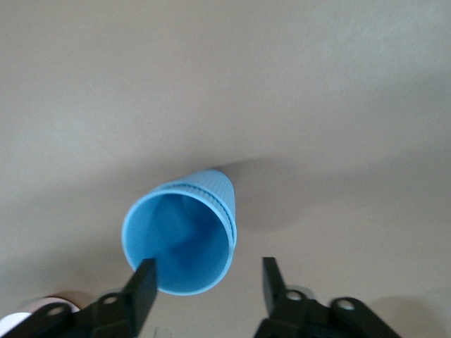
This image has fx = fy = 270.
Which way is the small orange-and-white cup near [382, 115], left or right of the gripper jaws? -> I don't see the small orange-and-white cup anywhere in the frame.
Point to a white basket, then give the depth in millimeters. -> I'd need a view that shows the white basket, and this one doesn't.
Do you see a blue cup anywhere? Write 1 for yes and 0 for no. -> 1
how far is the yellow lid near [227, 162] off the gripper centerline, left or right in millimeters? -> This image doesn't seem to have a yellow lid in it.
